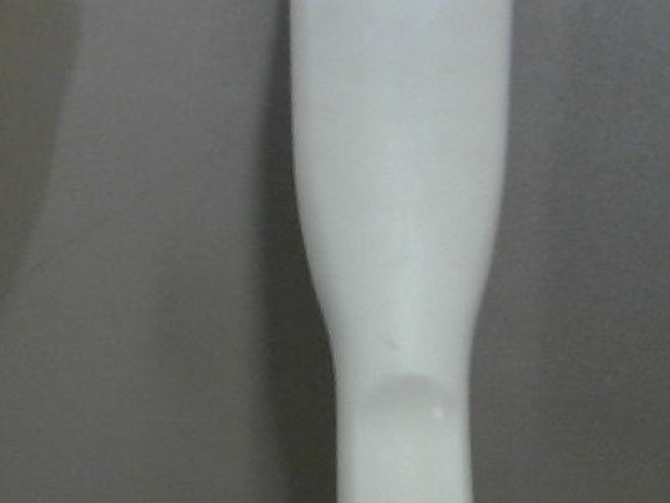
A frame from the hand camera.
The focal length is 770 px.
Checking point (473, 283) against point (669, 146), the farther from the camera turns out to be point (669, 146).
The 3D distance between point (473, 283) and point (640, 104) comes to 4.4 inches.
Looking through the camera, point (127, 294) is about 10.0 inches away.
